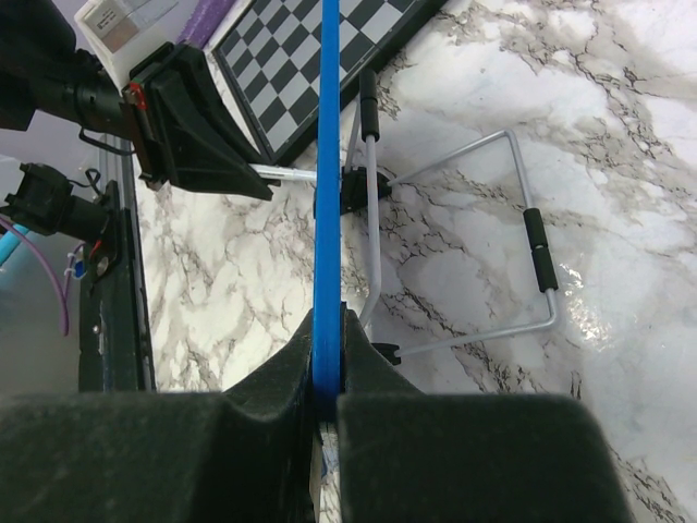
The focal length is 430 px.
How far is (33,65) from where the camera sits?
0.293m

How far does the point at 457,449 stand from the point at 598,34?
0.357 metres

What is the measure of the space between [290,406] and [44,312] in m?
0.858

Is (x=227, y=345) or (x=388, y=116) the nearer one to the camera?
(x=388, y=116)

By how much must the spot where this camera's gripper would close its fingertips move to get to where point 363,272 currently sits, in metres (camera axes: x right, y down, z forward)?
(0.016, -0.012, 0.201)

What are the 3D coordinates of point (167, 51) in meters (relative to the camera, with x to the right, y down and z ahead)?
(-0.136, -0.156, 0.312)

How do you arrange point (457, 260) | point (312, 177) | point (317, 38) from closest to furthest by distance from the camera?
point (457, 260)
point (312, 177)
point (317, 38)

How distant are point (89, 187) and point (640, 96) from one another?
2.864ft

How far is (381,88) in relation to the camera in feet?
1.343

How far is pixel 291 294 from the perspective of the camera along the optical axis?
39.1 centimetres

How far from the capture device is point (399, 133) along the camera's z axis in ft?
1.233

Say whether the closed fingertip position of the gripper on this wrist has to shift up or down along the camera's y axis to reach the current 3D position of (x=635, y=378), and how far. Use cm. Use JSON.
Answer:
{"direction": "down", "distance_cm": 4.0}

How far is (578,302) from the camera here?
24.7 cm

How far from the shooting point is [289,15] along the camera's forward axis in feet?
1.710

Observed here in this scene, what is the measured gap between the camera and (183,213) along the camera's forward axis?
1.847ft

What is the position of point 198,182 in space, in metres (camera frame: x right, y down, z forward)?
(-0.130, -0.069, 0.363)

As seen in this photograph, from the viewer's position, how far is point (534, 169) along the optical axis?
0.953 feet

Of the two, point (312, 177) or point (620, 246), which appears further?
point (312, 177)

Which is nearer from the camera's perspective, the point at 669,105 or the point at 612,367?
the point at 612,367

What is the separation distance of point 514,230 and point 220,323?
0.986ft

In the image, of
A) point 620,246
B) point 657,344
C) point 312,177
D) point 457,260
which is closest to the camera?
point 657,344

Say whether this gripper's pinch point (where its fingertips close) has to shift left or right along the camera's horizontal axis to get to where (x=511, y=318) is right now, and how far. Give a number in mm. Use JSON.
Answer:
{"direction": "right", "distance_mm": 106}

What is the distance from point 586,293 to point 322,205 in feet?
0.658

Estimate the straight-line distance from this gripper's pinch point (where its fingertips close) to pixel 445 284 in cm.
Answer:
16.8

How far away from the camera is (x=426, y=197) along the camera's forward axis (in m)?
0.335

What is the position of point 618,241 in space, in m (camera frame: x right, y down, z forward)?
(0.154, -0.013, 0.245)

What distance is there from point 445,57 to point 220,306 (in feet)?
1.066
